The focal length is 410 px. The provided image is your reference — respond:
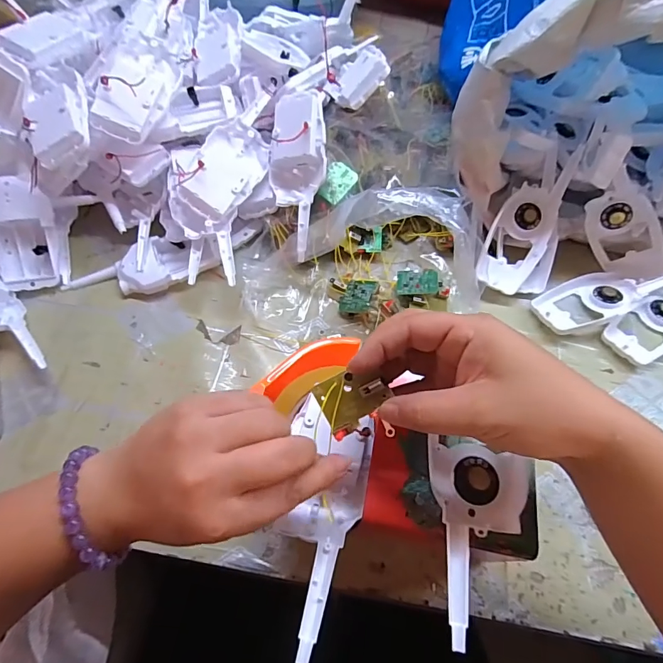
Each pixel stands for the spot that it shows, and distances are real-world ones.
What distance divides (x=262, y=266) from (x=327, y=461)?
27.0 centimetres

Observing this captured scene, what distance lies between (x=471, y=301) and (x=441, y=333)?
0.248 m

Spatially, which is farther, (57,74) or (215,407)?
(57,74)

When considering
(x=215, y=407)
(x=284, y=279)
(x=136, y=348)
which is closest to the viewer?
(x=215, y=407)

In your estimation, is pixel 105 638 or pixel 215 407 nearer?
pixel 215 407

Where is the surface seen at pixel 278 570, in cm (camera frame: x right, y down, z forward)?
(-4.0, 18.2, 31.5)

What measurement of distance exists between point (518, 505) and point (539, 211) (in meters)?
0.318

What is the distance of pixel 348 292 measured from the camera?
43.6 cm

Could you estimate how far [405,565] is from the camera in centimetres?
31.7

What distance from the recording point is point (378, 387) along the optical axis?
233mm

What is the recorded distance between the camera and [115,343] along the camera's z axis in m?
0.407

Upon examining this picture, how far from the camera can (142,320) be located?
42.4 cm

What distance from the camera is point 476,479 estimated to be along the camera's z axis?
253 mm

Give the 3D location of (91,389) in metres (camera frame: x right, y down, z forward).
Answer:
(-0.221, 0.054, 0.381)

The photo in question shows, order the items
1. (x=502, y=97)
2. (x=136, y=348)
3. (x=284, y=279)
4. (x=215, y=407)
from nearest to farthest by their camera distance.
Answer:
(x=215, y=407) → (x=502, y=97) → (x=136, y=348) → (x=284, y=279)

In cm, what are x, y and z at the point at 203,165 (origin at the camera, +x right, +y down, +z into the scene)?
(-12.4, -16.1, 40.1)

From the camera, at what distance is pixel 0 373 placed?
1.261 ft

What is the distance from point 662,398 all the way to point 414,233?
29.9 cm

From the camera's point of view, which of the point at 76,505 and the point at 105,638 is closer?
the point at 76,505

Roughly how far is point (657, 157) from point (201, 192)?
20.24 inches

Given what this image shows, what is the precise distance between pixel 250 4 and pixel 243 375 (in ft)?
1.510

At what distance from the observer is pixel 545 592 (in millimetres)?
318

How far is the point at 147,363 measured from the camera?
15.74 inches
